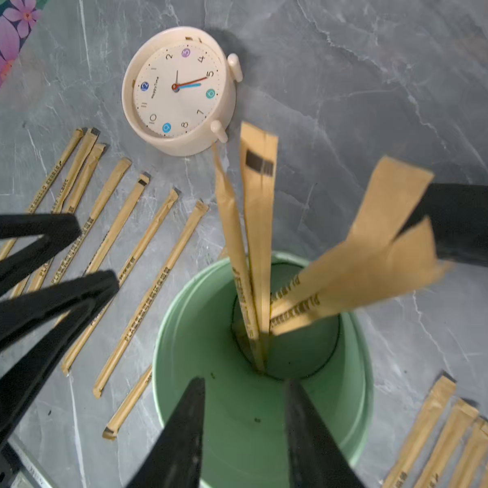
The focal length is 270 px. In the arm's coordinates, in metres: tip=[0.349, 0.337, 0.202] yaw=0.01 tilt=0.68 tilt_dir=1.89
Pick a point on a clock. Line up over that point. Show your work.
Clock: at (181, 77)
Where the gripper would land: (281, 326)
Error right in the picture ≈ -0.101 m
Error up in the picture ≈ 0.246 m
Picture right, in the arm's axes = (cos(yaw), sin(yaw)) = (cos(0.01), sin(0.01)) = (1.000, 0.010)
Picture up, in the arm's axes = (-sin(yaw), cos(yaw)) = (-0.010, 1.000)
Move = error right * picture right + error up * picture up = -0.101 * (1.000, 0.010) + 0.246 * (-0.010, 1.000) = (-0.103, 0.245) m
New position = tip + move = (0.349, 0.337) + (-0.103, 0.245) = (0.246, 0.582) m
Length of the move = sqrt((-0.103)^2 + 0.245^2) = 0.266 m
Already lined up (within 0.02 m)? 0.266 >= 0.02, so no
